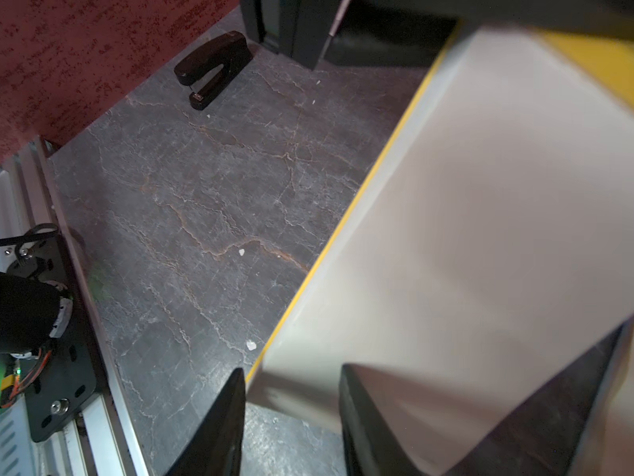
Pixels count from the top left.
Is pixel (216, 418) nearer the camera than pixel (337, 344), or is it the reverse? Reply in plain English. Comparing pixel (216, 418) and pixel (337, 344), the smaller distance from the camera belongs to pixel (216, 418).
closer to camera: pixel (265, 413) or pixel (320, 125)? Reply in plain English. In the depth comparison of pixel (265, 413) and pixel (320, 125), the closer one is pixel (265, 413).
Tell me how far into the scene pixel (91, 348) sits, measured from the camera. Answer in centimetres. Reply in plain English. The scene depth at pixel (91, 348) is 23.1 cm.
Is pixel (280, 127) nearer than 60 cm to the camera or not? Yes
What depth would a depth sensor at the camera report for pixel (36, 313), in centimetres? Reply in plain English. Measured from the camera, pixel (36, 313) is 21.5 cm away.
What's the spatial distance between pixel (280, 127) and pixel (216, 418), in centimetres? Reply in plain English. The vector from pixel (280, 127) to pixel (216, 418) has a length of 28.4 cm.
